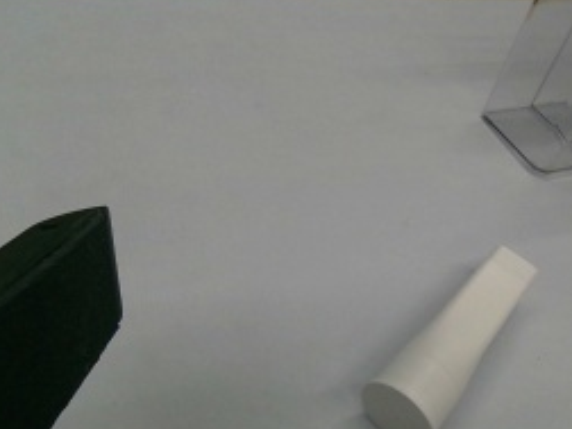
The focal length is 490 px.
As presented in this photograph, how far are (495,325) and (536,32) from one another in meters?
0.178

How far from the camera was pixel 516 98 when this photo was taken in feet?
0.953

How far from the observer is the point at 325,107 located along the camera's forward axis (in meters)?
0.281

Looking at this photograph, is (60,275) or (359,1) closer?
(60,275)

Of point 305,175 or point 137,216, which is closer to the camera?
point 137,216

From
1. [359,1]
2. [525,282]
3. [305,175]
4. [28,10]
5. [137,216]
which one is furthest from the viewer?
[359,1]

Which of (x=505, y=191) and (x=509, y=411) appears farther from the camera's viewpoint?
(x=505, y=191)

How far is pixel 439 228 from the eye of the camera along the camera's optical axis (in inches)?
9.01

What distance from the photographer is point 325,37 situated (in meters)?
0.334

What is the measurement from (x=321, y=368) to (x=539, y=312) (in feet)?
0.331

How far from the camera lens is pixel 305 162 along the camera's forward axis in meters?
0.247

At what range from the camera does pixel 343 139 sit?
0.263 metres

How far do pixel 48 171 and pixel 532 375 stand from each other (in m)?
0.217

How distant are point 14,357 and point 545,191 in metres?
0.263

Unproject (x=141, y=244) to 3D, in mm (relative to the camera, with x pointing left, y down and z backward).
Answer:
(57, 12, -202)

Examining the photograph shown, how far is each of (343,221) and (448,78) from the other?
0.158 meters

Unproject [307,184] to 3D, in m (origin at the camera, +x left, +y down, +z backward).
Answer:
(-0.011, -0.014, -0.237)

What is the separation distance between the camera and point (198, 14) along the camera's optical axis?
329 millimetres

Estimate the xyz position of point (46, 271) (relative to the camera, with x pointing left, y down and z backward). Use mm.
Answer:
(33, 8, -70)

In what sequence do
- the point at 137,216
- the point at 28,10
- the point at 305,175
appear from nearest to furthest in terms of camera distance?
the point at 137,216 < the point at 305,175 < the point at 28,10

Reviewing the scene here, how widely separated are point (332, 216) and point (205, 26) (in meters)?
0.171

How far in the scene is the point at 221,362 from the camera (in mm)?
173

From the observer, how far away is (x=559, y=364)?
18.7cm
